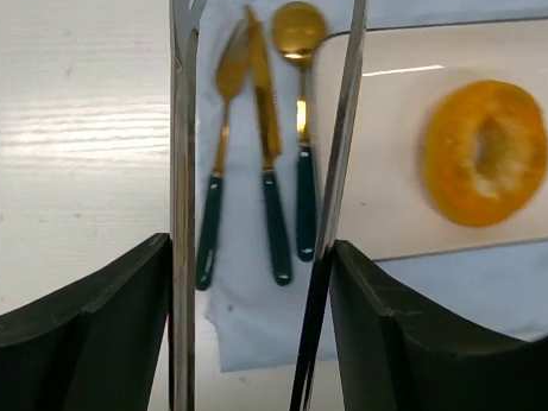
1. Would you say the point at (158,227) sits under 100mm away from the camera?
No
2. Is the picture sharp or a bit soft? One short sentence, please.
The picture is a bit soft and blurry.
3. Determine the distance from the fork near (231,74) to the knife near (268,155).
60mm
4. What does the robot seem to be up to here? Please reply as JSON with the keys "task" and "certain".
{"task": "possibly arranging or picking up items in a table setting", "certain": false}
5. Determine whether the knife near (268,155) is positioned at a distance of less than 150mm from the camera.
No
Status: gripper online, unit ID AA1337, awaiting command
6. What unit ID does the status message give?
AA1337
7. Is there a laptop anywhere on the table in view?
No, none in view.
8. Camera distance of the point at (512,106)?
301mm
